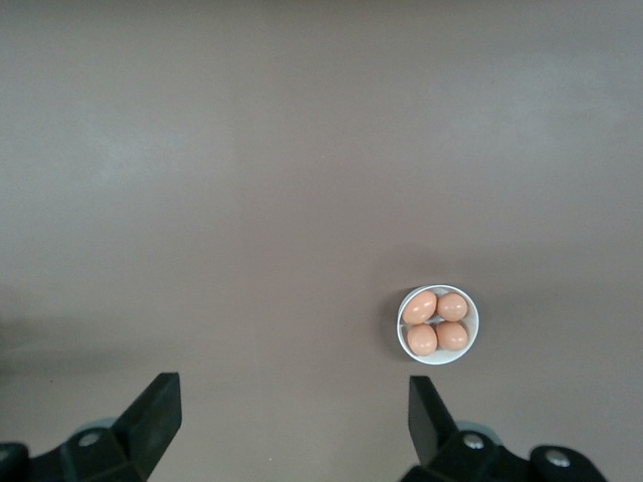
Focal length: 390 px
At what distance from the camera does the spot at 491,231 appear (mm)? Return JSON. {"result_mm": 582}
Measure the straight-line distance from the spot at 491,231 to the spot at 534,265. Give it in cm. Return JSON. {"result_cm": 8.9}
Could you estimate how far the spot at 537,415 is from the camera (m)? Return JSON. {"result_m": 0.625}
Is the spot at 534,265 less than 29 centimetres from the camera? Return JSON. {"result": false}
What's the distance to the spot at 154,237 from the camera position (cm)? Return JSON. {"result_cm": 56.5}
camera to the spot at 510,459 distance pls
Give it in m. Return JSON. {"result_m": 0.104}
